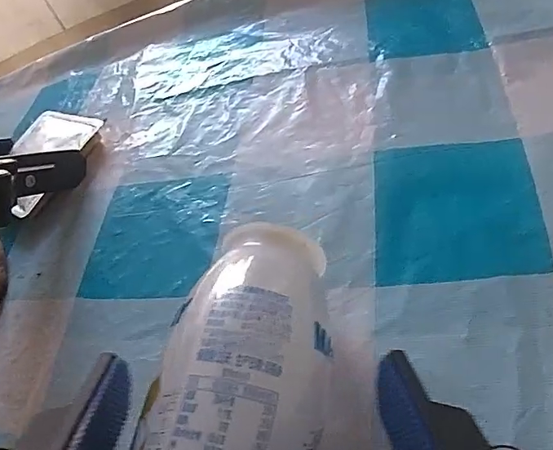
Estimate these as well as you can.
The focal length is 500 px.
> How far is the spot at x=416, y=403 from me, looking through this camera? [meters]
The depth is 0.086 meters.
> From the camera, how far is the spot at x=339, y=202? [meters]
About 0.171 meters from the camera.
> Let me know the depth of the spot at x=310, y=362. [meters]
About 0.106 meters from the camera.
> The spot at x=480, y=20 is further than the spot at x=237, y=320 by how much? [meters]
The spot at x=480, y=20 is 0.103 meters farther back.
> Looking at this photo, what's the depth of the spot at x=541, y=24? [meters]
Looks like 0.195 meters.
> Depth of the spot at x=238, y=183 from the viewer? [meters]
About 0.191 meters.
> Give an estimate of the distance between the spot at x=480, y=20 and the spot at x=541, y=24. [meters]
Just about 0.029 meters.
